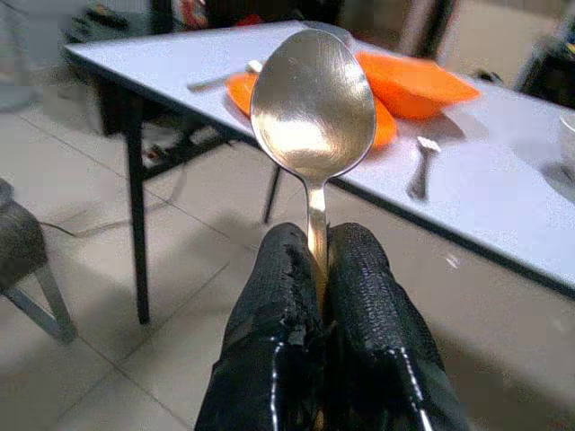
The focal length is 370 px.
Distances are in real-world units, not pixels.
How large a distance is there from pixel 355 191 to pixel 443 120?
0.304 metres

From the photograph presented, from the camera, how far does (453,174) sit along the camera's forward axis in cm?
42.4

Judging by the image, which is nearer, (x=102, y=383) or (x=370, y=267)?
(x=370, y=267)

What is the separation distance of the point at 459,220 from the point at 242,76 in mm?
341

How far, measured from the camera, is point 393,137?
0.471 meters

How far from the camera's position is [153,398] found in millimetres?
820

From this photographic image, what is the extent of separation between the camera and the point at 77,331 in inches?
35.19

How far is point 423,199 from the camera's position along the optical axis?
36.5cm

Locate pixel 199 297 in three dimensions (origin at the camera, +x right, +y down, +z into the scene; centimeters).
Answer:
(-25.0, 24.0, 102.3)

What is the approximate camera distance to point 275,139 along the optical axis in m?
0.119

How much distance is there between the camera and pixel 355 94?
0.404 feet

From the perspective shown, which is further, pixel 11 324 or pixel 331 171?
pixel 11 324

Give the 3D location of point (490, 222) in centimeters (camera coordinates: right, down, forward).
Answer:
(19.8, 1.0, 35.8)

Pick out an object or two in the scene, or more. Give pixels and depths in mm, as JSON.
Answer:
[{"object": "spoon", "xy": [312, 105], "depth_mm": 122}]

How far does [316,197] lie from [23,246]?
72.3 centimetres

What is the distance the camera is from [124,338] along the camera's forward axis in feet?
2.955

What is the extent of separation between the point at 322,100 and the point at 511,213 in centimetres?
34.1

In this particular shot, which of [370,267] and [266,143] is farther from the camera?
[266,143]
